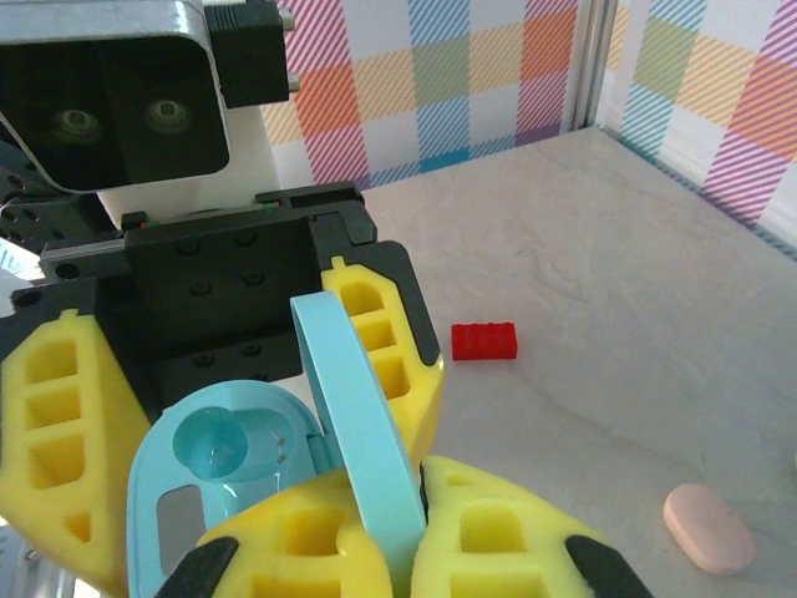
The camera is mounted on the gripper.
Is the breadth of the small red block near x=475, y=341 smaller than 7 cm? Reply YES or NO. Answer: YES
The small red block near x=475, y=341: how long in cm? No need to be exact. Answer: 6 cm
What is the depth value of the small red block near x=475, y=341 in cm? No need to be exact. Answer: 48 cm
